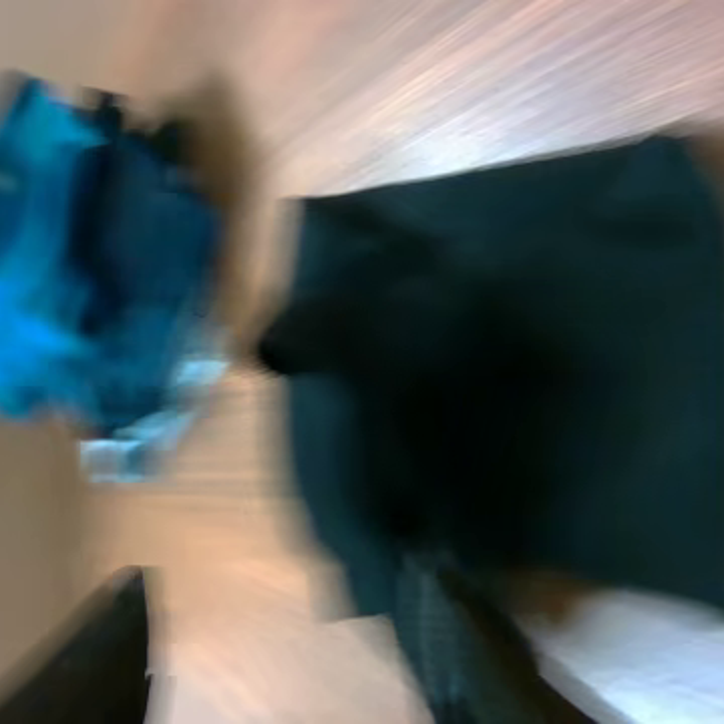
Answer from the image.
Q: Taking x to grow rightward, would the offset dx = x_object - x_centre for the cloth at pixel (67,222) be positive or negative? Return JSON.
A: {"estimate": "negative"}
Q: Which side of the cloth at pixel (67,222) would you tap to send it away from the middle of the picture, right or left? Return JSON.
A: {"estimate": "right"}
